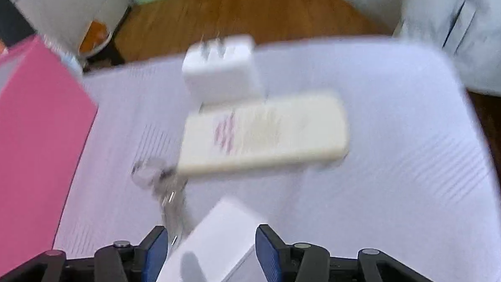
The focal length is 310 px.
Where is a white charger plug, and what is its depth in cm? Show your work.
Location: (221, 70)
Endpoints: (184, 79), (255, 65)
Apparent span = sqrt((255 - 184)^2 + (79 - 65)^2) = 72 px
Physical span: about 5.4 cm
Distance from the camera = focal length * physical span / apparent span = 310 * 5.4 / 72 = 23.2 cm
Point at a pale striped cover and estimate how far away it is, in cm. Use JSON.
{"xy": [403, 166], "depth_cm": 18.1}
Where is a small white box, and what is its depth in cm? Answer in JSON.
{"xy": [211, 258], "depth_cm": 19.6}
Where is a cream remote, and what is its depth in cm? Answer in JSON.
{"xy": [263, 135], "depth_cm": 21.4}
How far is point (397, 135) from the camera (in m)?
0.194
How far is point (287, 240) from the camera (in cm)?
18.5
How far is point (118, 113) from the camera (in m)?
0.308
